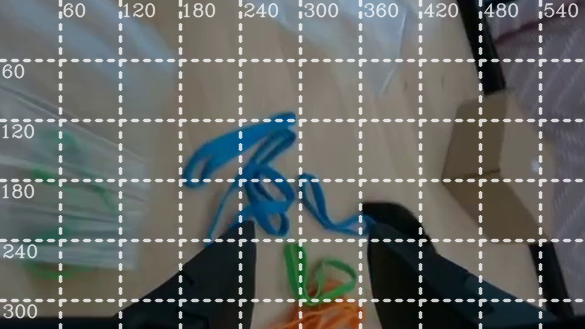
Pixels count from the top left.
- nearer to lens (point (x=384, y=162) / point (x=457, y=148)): Point (x=384, y=162).
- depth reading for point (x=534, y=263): 46.3 centimetres.
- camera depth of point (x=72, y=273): 16.0 centimetres.
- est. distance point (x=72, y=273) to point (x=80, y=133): 6.2 centimetres.
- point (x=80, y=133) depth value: 17.4 centimetres.
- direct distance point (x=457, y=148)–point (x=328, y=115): 16.1 centimetres.
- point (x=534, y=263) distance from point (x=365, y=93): 31.3 centimetres.
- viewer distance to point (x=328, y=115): 28.5 centimetres.
